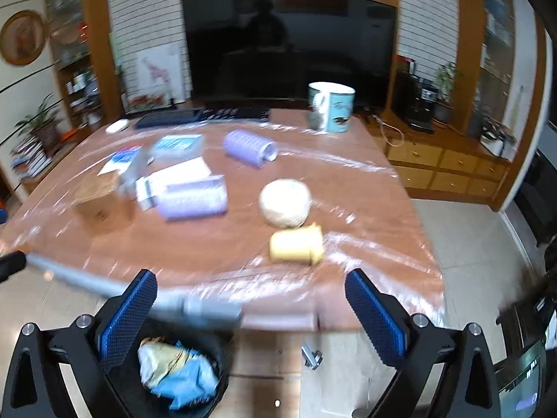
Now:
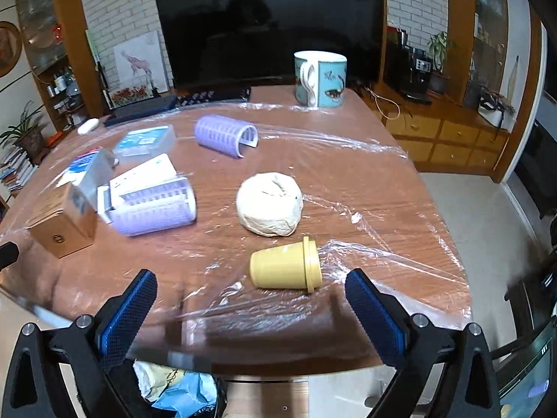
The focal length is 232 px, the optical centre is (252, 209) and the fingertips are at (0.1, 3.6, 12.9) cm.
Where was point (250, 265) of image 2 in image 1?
[271, 241]
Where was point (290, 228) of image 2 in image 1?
[300, 221]
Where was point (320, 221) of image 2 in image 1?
[323, 219]
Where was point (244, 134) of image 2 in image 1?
[266, 149]
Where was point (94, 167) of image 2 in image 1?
[136, 161]
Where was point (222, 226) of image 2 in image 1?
[246, 217]
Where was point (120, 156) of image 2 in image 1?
[155, 156]
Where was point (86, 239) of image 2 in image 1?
[126, 219]
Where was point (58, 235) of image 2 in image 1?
[100, 214]
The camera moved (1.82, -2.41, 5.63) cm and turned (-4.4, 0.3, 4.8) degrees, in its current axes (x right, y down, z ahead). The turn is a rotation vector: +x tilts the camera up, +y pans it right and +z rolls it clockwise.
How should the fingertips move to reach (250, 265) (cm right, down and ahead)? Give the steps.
Same point in image 1: (271, 241)
Lens distortion: small
Corrected for the turn = (271, 241) rotated by (4.4, -0.3, -4.8) degrees = (271, 221)
Shift in y = 221 - 265 = -44 px
Pixels from centre = 221 - 209 = 12 px
Depth = (focal length × move down - pixels from centre × move ahead) / shift = (232 × (-2.41) - 12 × 5.63) / (-44) = (-559.12 - 67.56) / (-44) = -626.68 / (-44) = 14.2 cm
Right of the camera = (x - centre x) × depth / focal length = (250 - 252) × 14.2 / 232 = -0.1 cm
Down from the camera = (y - centre y) × depth / focal length = (265 - 209) × 14.2 / 232 = 3.4 cm
Offset = (right, down, depth) - fingertips = (-0.1, 3.4, 14.2) - (0.1, 3.6, 12.9) = (-0.2, -0.2, 1.3) cm
Would the fingertips close on that exact spot? maybe
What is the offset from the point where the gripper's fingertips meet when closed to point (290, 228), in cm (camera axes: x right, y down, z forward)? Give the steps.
Same point in image 1: (300, 221)
Lens distortion: small
Corrected for the turn = (300, 221) rotated by (4.4, -0.3, -4.8) degrees = (299, 199)
Shift in y = 199 - 228 = -29 px
Pixels from centre = 199 - 209 = -10 px
Depth = (focal length × move down - pixels from centre × move ahead) / shift = (232 × (-2.41) - (-10) × 5.63) / (-29) = (-559.12 - (-56.3)) / (-29) = -502.82 / (-29) = 17.3 cm
Right of the camera = (x - centre x) × depth / focal length = (290 - 252) × 17.3 / 232 = 2.8 cm
Down from the camera = (y - centre y) × depth / focal length = (228 - 209) × 17.3 / 232 = 1.4 cm
Offset = (right, down, depth) - fingertips = (2.8, 1.4, 17.3) - (0.1, 3.6, 12.9) = (2.7, -2.2, 4.4) cm
Would the fingertips close on that exact spot? no
